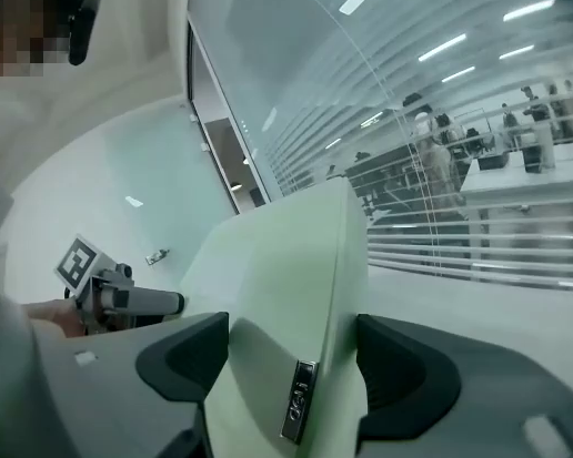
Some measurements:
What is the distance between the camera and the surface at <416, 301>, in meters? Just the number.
0.208
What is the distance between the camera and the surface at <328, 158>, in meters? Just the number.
0.359
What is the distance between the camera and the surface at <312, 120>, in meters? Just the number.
0.339
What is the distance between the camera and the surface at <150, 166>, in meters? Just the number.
1.172
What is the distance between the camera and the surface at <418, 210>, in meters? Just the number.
0.238
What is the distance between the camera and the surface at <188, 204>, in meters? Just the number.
1.299
